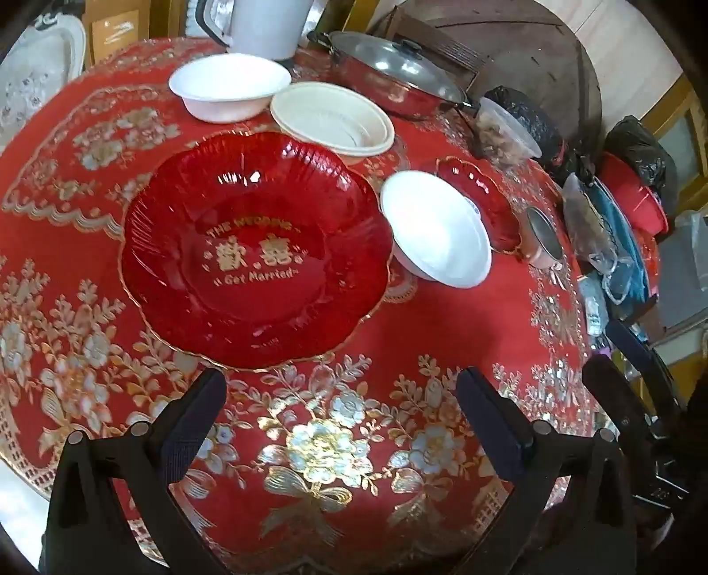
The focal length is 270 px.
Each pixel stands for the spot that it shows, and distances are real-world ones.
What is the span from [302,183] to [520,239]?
1.027 feet

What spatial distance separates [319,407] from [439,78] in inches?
23.85

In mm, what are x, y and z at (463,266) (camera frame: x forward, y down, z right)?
(266, -26, 128)

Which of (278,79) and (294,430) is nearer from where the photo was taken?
(294,430)

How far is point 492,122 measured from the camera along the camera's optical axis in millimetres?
387

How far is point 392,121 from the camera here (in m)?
0.381

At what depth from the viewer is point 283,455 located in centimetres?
17.0

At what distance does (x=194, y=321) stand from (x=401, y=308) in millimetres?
175

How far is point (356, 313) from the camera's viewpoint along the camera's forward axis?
0.184 m

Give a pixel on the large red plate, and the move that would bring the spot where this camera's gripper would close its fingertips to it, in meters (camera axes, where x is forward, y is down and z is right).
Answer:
[257,248], offset (0.091, -0.070, -0.071)

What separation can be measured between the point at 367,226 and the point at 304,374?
0.130m

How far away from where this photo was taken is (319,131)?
0.997 feet

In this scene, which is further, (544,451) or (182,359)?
(182,359)

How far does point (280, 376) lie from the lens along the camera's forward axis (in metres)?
0.192

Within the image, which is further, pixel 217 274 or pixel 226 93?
pixel 226 93

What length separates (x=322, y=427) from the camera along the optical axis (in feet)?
0.613

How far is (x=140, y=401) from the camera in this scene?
148 millimetres

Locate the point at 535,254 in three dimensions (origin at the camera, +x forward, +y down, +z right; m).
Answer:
(0.320, -0.053, 0.281)
